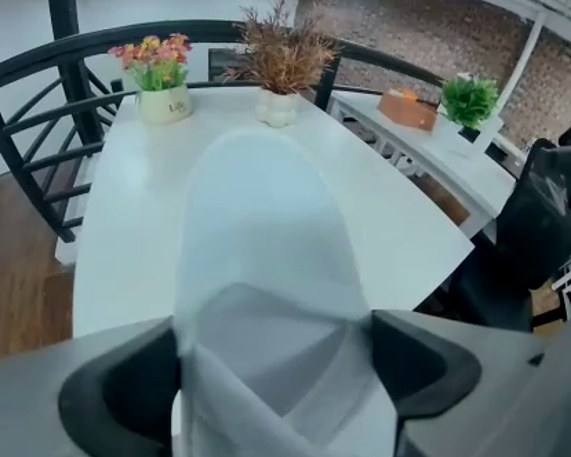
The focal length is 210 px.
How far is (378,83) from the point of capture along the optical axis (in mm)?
3331

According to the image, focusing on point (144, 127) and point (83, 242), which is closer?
point (83, 242)

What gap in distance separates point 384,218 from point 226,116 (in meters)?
0.443

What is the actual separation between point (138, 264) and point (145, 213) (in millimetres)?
82

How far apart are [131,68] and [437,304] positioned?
5.497 ft

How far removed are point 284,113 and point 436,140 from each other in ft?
2.219

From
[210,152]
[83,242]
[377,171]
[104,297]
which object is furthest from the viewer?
[377,171]

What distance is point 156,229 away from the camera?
24.7 cm

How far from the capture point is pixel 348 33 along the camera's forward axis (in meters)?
3.499

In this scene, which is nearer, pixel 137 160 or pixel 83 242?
pixel 83 242

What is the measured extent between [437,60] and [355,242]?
4336 mm

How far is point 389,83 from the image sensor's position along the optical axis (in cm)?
314.4

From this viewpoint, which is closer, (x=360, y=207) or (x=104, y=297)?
(x=104, y=297)

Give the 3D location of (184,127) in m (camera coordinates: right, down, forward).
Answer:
(-0.233, -0.231, 0.415)

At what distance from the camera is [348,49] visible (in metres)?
0.748

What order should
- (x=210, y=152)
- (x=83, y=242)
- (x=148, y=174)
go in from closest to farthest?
(x=83, y=242) → (x=148, y=174) → (x=210, y=152)

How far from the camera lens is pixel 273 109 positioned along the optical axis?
44.1 centimetres

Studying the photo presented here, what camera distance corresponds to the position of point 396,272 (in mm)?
277

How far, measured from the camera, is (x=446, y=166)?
566mm

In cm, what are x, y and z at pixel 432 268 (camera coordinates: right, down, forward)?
(23.3, 6.6, 29.3)

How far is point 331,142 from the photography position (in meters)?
0.484

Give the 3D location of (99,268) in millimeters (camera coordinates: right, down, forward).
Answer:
(-221, 52, 197)

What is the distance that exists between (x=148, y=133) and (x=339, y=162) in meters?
0.434
